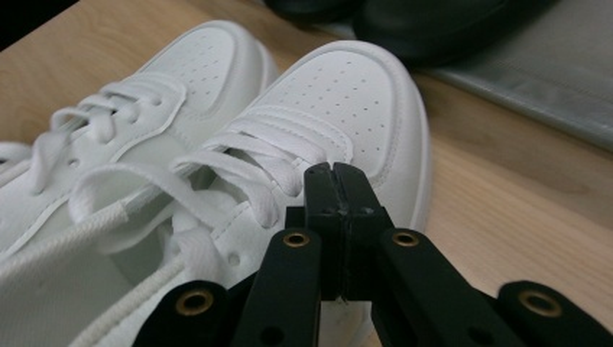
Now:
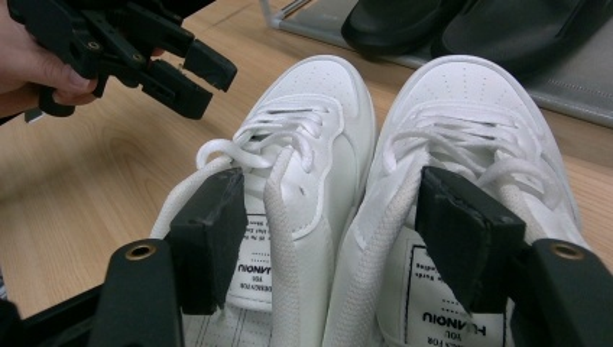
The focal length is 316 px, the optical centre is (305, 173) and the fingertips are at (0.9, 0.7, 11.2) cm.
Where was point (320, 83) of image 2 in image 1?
[192, 59]
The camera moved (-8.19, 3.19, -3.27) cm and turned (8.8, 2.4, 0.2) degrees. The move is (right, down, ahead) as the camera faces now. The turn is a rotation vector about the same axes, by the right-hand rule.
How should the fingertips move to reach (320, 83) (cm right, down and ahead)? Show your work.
Same point in image 1: (192, 59)
Lens distortion: small
With the camera's turn undone = (192, 59) rotated by (-8.8, -2.4, -0.2) degrees = (182, 110)
Parallax in x = 182 - 320 = -138 px
Pixels from centre = 182 - 305 = -123 px
Depth = (focal length * move right - pixels from centre * move ahead) / parallax = (316 * (-8.19) - (-123) * (-3.27)) / (-138) = (-2588.04 - 402.21) / (-138) = -2990.25 / (-138) = 21.7 cm
Right of the camera = (x - centre x) * depth / focal length = (320 - 305) * 21.7 / 316 = 1.0 cm
Down from the camera = (y - centre y) * depth / focal length = (83 - 173) * 21.7 / 316 = -6.2 cm
Offset = (right, down, depth) - fingertips = (1.0, -6.2, 21.7) - (0.9, 0.7, 11.2) = (0.1, -6.9, 10.5) cm
Between the fingers? no
